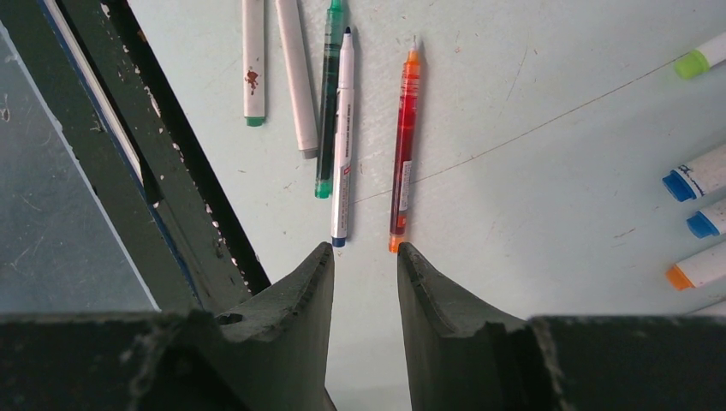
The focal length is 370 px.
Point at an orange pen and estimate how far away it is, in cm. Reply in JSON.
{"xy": [404, 145], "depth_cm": 20.6}
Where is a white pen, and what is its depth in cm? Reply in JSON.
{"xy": [342, 137], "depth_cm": 21.8}
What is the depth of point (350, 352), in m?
0.277
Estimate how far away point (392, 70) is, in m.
0.205
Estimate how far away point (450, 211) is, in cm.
21.5
